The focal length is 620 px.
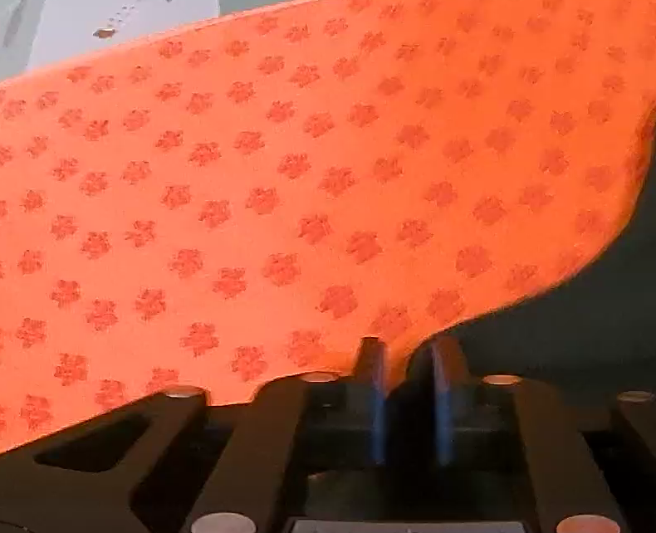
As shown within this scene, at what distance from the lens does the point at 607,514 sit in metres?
0.063

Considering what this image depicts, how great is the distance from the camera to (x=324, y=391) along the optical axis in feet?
0.356

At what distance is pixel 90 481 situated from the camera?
72 millimetres

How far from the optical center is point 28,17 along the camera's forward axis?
36.8cm

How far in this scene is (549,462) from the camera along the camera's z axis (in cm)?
7.6

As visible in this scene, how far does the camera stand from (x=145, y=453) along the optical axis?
81mm

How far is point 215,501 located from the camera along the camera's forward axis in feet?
0.230

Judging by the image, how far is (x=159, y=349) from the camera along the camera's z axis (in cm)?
21.3

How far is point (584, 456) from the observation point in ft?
0.251
